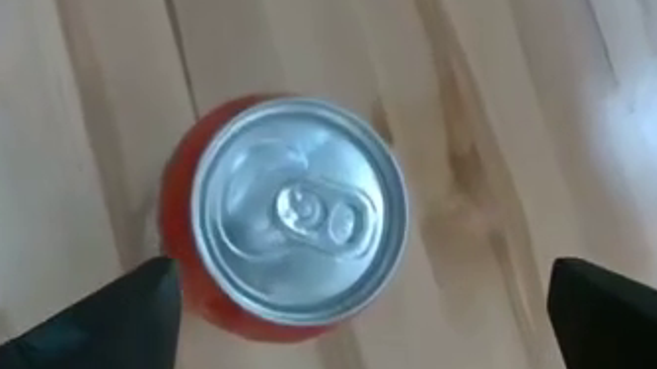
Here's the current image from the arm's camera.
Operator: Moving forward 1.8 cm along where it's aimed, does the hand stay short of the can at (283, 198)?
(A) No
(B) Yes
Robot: B
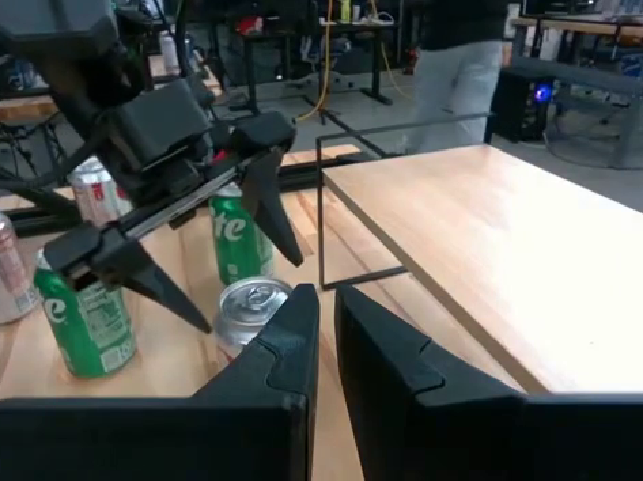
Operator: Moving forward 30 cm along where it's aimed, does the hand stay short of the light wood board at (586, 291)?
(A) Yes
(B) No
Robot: B
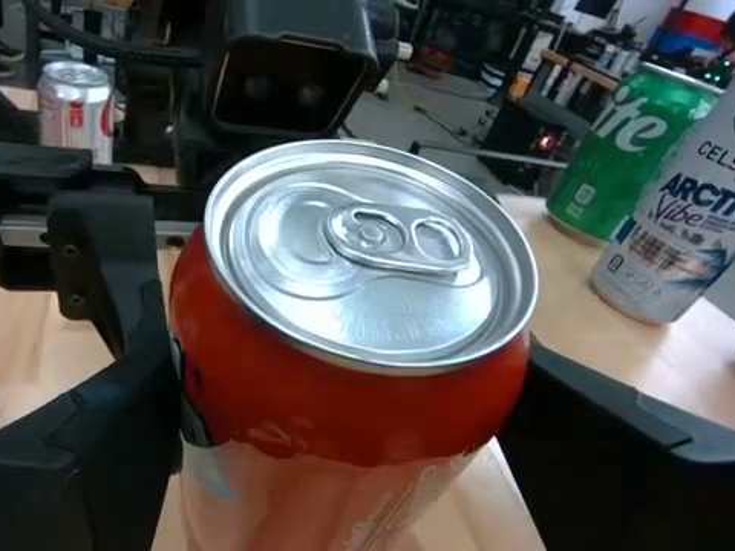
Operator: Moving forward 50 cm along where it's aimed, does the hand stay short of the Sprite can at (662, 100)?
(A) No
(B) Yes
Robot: A
